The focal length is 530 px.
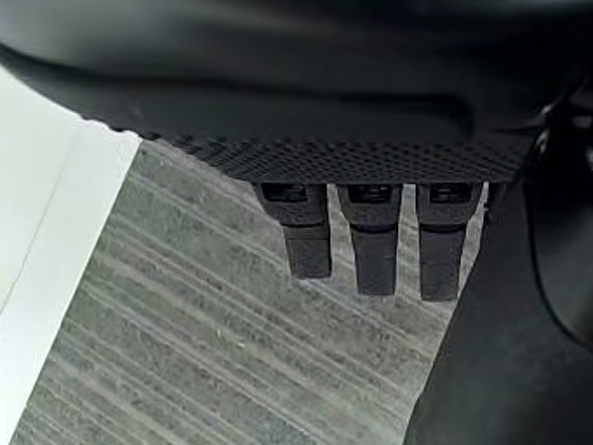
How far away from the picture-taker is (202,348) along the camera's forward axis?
63.1 cm

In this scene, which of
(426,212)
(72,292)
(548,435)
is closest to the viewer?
(548,435)

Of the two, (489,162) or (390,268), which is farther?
(390,268)

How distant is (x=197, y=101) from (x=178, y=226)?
0.61 m

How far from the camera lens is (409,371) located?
0.53m

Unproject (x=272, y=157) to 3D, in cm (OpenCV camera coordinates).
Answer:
(-0.3, -1.0, 8.7)

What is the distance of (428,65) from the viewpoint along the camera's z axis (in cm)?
5.3

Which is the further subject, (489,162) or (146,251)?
(146,251)

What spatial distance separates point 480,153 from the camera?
7.1 cm

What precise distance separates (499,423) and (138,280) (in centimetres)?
64.7

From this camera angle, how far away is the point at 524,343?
0.194 ft

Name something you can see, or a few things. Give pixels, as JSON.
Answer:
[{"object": "grey striped floor", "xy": [171, 428]}]

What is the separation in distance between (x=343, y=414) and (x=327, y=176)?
0.51 m

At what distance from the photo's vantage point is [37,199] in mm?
665

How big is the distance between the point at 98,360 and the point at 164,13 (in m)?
0.69

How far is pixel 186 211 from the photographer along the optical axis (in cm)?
66.1

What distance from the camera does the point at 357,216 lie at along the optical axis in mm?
133

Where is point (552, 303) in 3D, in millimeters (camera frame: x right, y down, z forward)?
(29, 9, 55)
